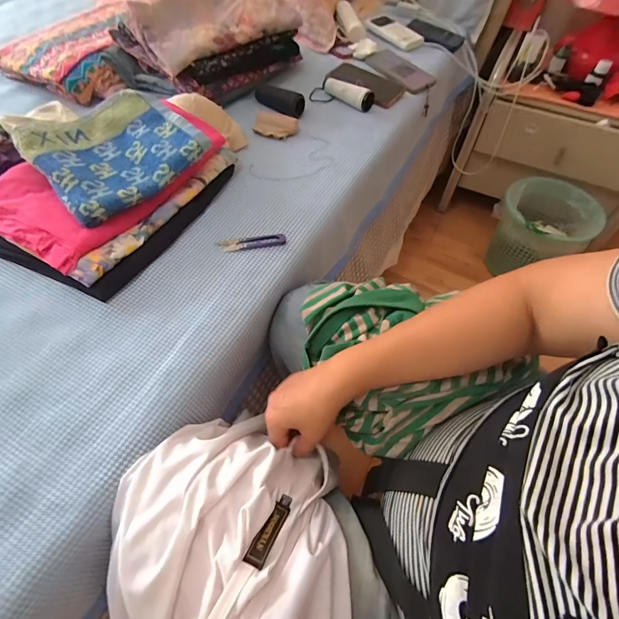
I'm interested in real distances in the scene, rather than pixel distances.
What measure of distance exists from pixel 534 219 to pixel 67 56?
1.227 metres

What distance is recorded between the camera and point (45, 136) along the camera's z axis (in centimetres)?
49.5

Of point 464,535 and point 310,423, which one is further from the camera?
point 310,423

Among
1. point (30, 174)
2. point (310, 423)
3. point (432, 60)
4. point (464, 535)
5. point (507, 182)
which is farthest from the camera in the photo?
point (507, 182)

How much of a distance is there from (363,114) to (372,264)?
310 millimetres

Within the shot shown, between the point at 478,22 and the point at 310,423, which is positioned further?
the point at 478,22

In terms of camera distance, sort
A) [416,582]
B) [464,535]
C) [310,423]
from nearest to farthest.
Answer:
[464,535]
[416,582]
[310,423]

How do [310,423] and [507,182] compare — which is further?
[507,182]

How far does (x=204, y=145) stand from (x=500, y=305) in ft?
1.468

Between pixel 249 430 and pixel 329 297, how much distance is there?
7.73 inches

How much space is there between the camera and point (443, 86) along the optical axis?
2.881 ft

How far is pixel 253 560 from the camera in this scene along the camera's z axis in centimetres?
30.6

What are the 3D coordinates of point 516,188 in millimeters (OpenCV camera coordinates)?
(596, -347, 1041)

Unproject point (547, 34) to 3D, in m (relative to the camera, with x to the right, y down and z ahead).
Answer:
(0.634, -0.732, 0.963)

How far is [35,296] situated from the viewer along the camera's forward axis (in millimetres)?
459

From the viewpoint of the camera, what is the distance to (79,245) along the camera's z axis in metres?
0.461

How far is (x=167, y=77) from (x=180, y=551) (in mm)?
731

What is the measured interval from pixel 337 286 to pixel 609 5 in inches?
40.13

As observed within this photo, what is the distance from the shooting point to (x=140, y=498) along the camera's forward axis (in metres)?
0.343

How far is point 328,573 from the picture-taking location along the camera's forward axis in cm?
31.4

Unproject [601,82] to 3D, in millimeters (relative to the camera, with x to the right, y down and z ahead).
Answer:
(773, -600, 956)

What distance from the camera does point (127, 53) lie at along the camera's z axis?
2.240ft

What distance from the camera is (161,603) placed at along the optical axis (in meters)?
0.316
